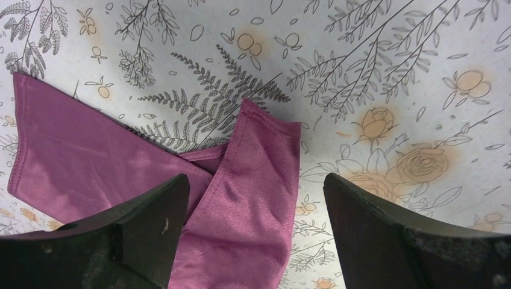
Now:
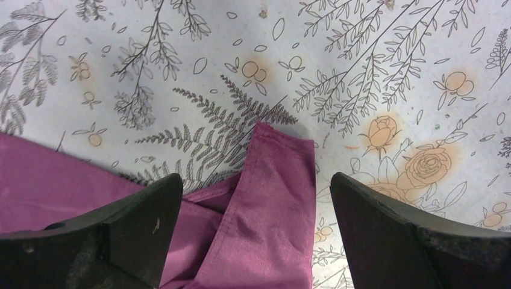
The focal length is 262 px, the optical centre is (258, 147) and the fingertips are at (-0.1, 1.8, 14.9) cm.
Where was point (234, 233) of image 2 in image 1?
[220, 195]
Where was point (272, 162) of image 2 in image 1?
[258, 139]
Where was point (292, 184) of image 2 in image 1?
[277, 162]
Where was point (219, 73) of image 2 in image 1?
[215, 42]
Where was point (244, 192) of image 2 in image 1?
[231, 161]
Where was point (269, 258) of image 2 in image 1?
[251, 222]
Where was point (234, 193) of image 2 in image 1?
[223, 160]
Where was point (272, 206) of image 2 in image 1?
[257, 178]
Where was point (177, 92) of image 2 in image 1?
[175, 57]
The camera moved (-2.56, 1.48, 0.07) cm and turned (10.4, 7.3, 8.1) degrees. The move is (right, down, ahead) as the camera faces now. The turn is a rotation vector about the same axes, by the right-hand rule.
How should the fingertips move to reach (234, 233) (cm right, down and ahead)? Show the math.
Match in image 1: (220, 195)
Lens distortion: small
Without the rotation = (220, 195) rotated by (-10.4, -7.3, -8.1) degrees = (193, 256)
Parallax in x = 193 - 234 = -41 px
Pixels from centre = 193 - 258 = -65 px
Depth = (focal length × move right - pixels from centre × move ahead) / parallax = (262 × (-2.56) - (-65) × 0.07) / (-41) = (-670.72 - (-4.55)) / (-41) = -666.17 / (-41) = 16.2 cm
Right of the camera = (x - centre x) × depth / focal length = (234 - 258) × 16.2 / 262 = -1.5 cm
Down from the camera = (y - centre y) × depth / focal length = (233 - 147) × 16.2 / 262 = 5.3 cm
From the fingertips = (right, down, depth) - fingertips = (-1.5, 5.3, 16.2) - (-0.1, 1.8, 14.9) = (-1.4, 3.5, 1.3) cm
Between the fingers? no
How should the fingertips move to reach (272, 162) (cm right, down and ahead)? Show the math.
Match in image 1: (258, 139)
Lens distortion: small
Without the rotation = (258, 139) rotated by (-10.4, -7.3, -8.1) degrees = (227, 189)
Parallax in x = 227 - 272 = -45 px
Pixels from centre = 227 - 258 = -31 px
Depth = (focal length × move right - pixels from centre × move ahead) / parallax = (262 × (-2.56) - (-31) × 0.07) / (-45) = (-670.72 - (-2.17)) / (-45) = -668.55 / (-45) = 14.9 cm
Right of the camera = (x - centre x) × depth / focal length = (272 - 258) × 14.9 / 262 = 0.8 cm
Down from the camera = (y - centre y) × depth / focal length = (162 - 147) × 14.9 / 262 = 0.9 cm
From the fingertips = (right, down, depth) - fingertips = (0.8, 0.9, 14.9) - (-0.1, 1.8, 14.9) = (0.9, -0.9, 0.0) cm
Between the fingers? maybe
